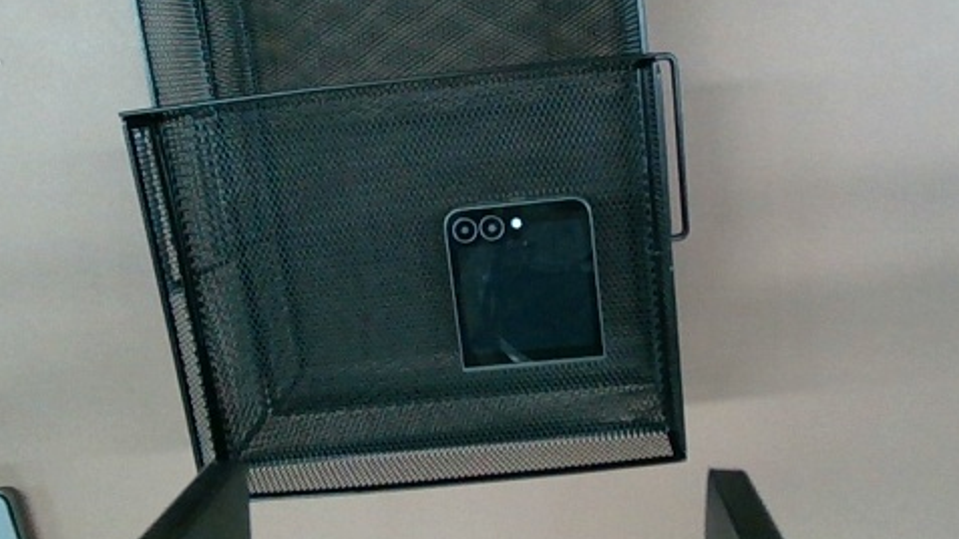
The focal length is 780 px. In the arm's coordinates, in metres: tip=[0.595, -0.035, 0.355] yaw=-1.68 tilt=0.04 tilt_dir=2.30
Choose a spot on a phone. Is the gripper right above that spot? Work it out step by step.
Phone: pixel (523, 260)
Spot straight below the gripper: (522, 260)
Offset right in the image ≈ 0.001 m
Offset up in the image ≈ 0.000 m
Image right, in the arm's axes = (cos(yaw), sin(yaw)) = (cos(-1.68), sin(-1.68)) = (-0.109, -0.994)
Image up, in the arm's axes = (-sin(yaw), cos(yaw)) = (0.994, -0.109)
Move = offset right * image right + offset up * image up = 0.001 * (-0.109, -0.994) + 0.000 * (0.994, -0.109) = (0.000, -0.001) m
New position = tip + move = (0.595, -0.035) + (0.000, -0.001) = (0.595, -0.036) m
Length of the move = sqrt(0.000^2 + (-0.001)^2) = 0.001 m
Lined up (within 0.02 m)? 0.001 < 0.02, so yes
